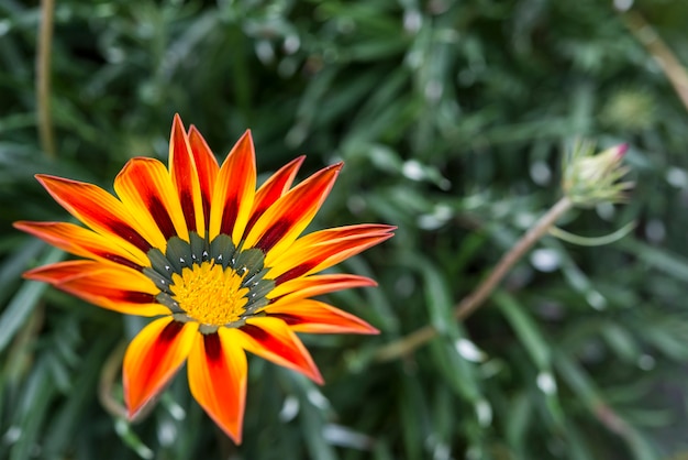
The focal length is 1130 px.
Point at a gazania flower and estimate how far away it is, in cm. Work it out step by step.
Position in the image: (207, 267)
Edge pixels: (15, 225), (375, 330)
Size in the image = √((375 − 15)² + (330 − 225)²) = 375 px
True size ≈ 7.0 cm
Distance from the camera = focal length × true size ÷ size in the image = 1130 × 7.0 ÷ 375 = 21.1 cm
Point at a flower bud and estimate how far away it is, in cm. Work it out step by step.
Position in the image: (595, 175)
Edge pixels: (562, 181), (628, 170)
Size in the image = √((628 − 562)² + (181 − 170)²) = 67 px
True size ≈ 1.6 cm
Distance from the camera = focal length × true size ÷ size in the image = 1130 × 1.6 ÷ 67 = 27.0 cm
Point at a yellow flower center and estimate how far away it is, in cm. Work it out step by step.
Position in the image: (210, 293)
Edge pixels: (172, 280), (245, 306)
Size in the image = √((245 − 172)² + (306 − 280)²) = 77 px
True size ≈ 1.5 cm
Distance from the camera = focal length × true size ÷ size in the image = 1130 × 1.5 ÷ 77 = 22.0 cm
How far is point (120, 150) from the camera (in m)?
0.38
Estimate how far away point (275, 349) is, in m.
0.20
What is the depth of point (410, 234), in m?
0.41
